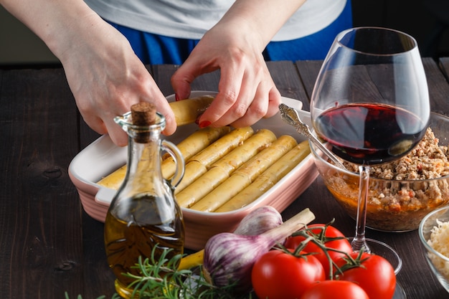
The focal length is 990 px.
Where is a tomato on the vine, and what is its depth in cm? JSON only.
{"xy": [325, 241], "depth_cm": 84.9}
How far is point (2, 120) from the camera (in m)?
1.246
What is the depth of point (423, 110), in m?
0.878
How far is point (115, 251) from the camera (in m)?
0.882
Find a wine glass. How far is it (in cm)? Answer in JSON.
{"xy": [371, 102], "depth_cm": 88.8}
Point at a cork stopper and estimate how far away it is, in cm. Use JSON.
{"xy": [143, 119], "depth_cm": 81.2}
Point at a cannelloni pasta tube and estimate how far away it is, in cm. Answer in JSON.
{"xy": [244, 174], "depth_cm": 106.8}
